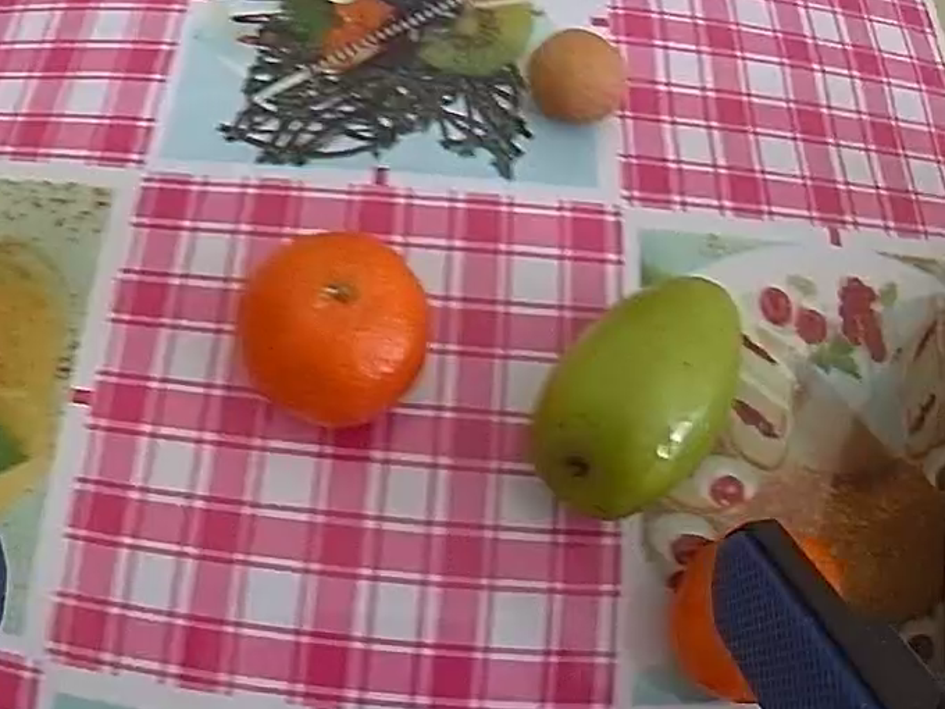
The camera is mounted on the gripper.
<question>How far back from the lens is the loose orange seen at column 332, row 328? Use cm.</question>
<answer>16.4 centimetres.</answer>
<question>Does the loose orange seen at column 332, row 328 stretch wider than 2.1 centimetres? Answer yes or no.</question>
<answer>Yes.</answer>
